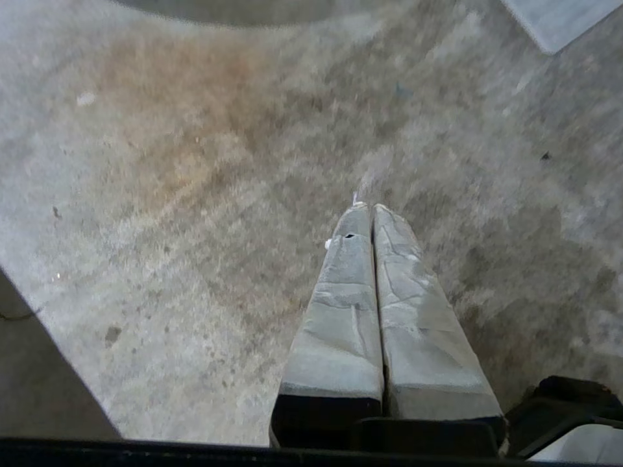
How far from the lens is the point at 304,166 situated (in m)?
0.612

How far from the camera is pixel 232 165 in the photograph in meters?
0.613

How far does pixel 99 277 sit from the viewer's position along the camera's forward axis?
0.599m

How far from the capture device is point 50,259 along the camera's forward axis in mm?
602

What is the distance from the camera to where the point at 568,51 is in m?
0.627

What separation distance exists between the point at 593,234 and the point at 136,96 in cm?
70.1

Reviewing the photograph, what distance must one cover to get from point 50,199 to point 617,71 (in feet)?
2.838

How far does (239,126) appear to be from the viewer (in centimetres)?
61.9

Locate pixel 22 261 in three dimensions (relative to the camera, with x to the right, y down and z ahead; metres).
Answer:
(-0.405, 0.040, 0.602)

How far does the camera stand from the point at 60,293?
597 millimetres

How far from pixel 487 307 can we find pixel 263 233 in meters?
0.339

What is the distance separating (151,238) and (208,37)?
309mm

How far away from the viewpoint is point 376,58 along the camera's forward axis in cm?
62.8

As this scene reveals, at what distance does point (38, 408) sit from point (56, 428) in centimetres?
3.7

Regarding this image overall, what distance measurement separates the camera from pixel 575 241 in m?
0.596

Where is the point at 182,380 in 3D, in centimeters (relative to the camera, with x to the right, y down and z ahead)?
(-17.9, 20.4, 58.3)

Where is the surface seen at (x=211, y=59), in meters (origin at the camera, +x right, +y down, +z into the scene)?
(-0.147, -0.257, 0.630)

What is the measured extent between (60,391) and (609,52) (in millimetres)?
947

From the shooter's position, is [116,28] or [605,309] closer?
[605,309]
